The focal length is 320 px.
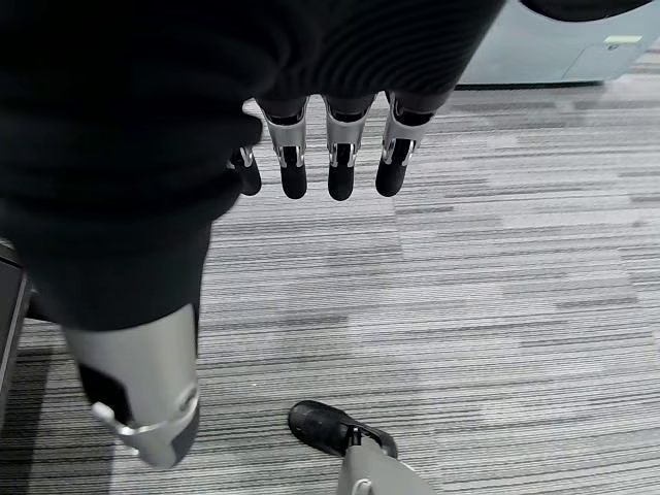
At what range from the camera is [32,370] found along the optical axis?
0.571 metres

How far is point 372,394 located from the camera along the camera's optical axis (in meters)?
0.572

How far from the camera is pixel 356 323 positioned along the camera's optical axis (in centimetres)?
61.5

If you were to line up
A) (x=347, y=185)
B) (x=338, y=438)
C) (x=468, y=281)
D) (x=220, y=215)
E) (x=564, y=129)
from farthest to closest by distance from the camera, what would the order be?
(x=564, y=129)
(x=468, y=281)
(x=338, y=438)
(x=347, y=185)
(x=220, y=215)

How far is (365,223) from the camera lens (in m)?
0.691

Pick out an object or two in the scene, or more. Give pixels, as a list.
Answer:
- carpeted floor (495, 310)

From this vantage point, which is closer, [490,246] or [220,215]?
[220,215]

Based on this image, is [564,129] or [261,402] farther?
[564,129]

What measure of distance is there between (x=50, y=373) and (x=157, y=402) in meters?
0.671

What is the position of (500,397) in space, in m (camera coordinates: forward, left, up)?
(0.571, -0.324, -0.234)

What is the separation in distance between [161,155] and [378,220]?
0.665 metres

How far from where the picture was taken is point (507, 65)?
761 millimetres

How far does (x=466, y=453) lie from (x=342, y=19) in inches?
25.56

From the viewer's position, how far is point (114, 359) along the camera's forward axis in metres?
0.065

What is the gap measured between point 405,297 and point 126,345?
61.0 cm

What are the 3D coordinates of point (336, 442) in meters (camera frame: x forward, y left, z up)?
(0.516, -0.035, -0.284)

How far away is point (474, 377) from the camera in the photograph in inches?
22.94

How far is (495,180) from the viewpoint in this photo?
72.9cm
